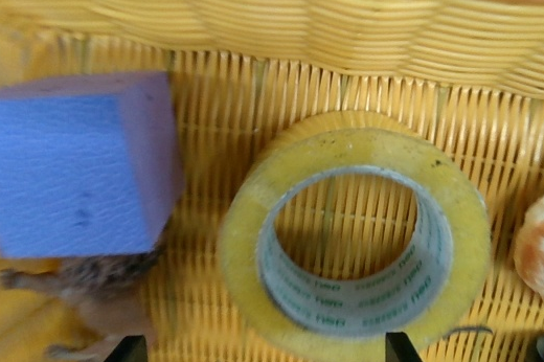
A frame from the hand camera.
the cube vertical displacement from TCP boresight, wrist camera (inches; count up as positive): 2.9
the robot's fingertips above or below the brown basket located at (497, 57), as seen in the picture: below
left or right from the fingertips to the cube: left
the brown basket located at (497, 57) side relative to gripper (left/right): right
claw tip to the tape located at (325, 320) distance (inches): 1.4
